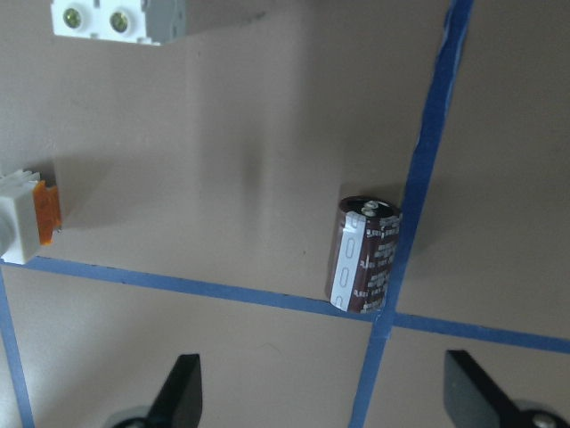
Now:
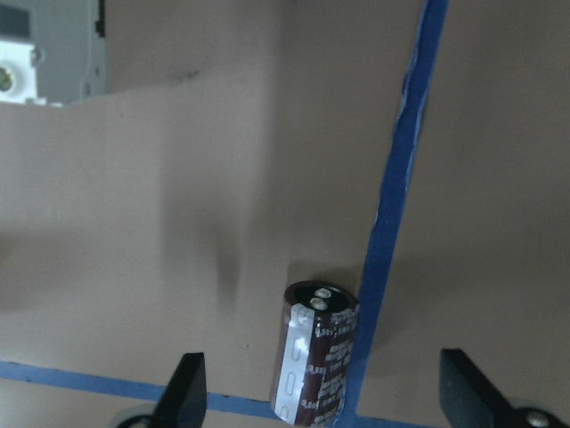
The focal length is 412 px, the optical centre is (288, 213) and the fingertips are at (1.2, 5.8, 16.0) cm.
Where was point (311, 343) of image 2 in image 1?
[363, 242]
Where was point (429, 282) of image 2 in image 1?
[462, 197]
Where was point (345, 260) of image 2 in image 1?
[389, 178]
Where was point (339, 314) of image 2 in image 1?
[386, 219]
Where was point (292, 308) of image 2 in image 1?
[347, 215]
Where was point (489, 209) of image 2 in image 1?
[519, 133]
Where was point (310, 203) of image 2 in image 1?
[360, 129]
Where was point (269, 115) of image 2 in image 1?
[325, 50]
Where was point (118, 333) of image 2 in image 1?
[196, 243]
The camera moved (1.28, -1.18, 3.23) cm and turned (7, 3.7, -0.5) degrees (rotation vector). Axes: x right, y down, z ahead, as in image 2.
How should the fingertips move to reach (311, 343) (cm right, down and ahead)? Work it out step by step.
Match in image 1: (363, 242)
Lens distortion: small
With the camera's turn undone = (363, 242) rotated by (-7, -3.7, 0.5) degrees = (336, 293)
Shift in y = 293 − 343 = -50 px
Pixels from centre = 293 − 213 = 80 px
Depth = (focal length × move down − pixels from centre × move ahead) / shift = (412 × (-1.18) − 80 × 3.23) / (-50) = (-486.16 − 258.4) / (-50) = -744.56 / (-50) = 14.9 cm
Right of the camera = (x − centre x) × depth / focal length = (311 − 288) × 14.9 / 412 = 0.8 cm
Down from the camera = (y − centre y) × depth / focal length = (343 − 213) × 14.9 / 412 = 4.7 cm
Offset = (right, down, depth) − fingertips = (0.8, 4.7, 14.9) − (1.2, 5.8, 16.0) = (-0.4, -1.1, -1.1) cm
Between the fingers? maybe
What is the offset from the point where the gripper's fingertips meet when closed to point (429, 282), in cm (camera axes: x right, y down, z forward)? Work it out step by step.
Match in image 1: (462, 197)
Lens distortion: small
With the camera's turn undone = (462, 197) rotated by (-7, -3.7, 0.5) degrees = (432, 249)
Shift in y = 249 − 282 = -33 px
Pixels from centre = 249 − 213 = 36 px
Depth = (focal length × move down − pixels from centre × move ahead) / shift = (412 × (-1.18) − 36 × 3.23) / (-33) = (-486.16 − 116.28) / (-33) = -602.44 / (-33) = 18.3 cm
Right of the camera = (x − centre x) × depth / focal length = (429 − 288) × 18.3 / 412 = 6.3 cm
Down from the camera = (y − centre y) × depth / focal length = (282 − 213) × 18.3 / 412 = 3.1 cm
Offset = (right, down, depth) − fingertips = (6.3, 3.1, 18.3) − (1.2, 5.8, 16.0) = (5.1, -2.7, 2.3) cm
Between the fingers? no
